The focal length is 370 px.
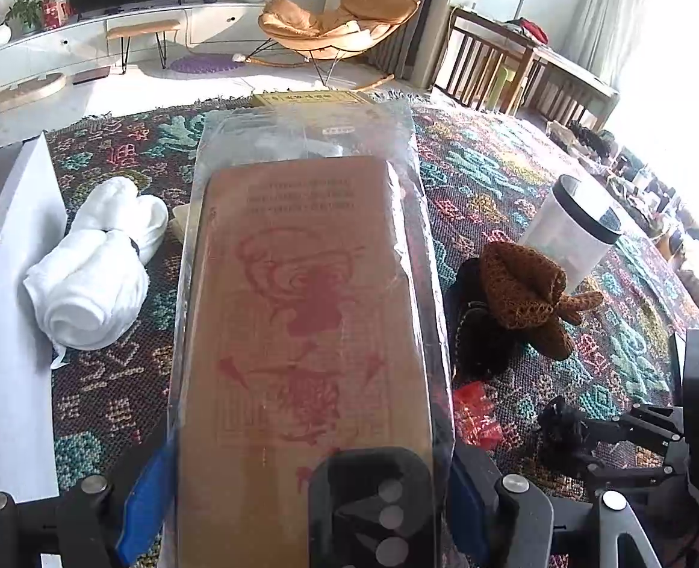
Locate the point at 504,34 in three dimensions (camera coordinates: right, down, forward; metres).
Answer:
(1.025, -1.580, 1.811)

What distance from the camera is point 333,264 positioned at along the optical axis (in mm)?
125

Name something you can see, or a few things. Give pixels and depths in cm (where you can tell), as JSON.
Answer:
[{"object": "rolled white towel", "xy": [99, 272], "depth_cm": 19.5}, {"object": "black phone case", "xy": [373, 531], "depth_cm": 7.8}, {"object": "clear plastic packet", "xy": [298, 290]}]

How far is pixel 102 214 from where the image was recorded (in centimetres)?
22.5

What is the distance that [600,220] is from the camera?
0.939 ft

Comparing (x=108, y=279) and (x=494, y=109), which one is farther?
(x=494, y=109)

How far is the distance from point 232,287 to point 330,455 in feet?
0.204

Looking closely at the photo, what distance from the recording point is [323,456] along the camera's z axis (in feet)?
0.295

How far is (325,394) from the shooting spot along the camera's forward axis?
10.0 centimetres

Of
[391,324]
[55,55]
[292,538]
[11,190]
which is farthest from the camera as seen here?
[55,55]

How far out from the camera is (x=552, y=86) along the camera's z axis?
2.733 meters

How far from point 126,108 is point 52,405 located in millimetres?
1872

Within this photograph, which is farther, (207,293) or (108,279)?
(108,279)

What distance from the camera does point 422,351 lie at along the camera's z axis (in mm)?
113

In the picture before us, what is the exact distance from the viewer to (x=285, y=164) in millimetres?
153

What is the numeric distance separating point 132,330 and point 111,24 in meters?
2.673

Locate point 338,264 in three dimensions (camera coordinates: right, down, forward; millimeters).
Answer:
(-4, -6, 125)

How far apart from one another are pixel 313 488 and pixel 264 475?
0.013 m
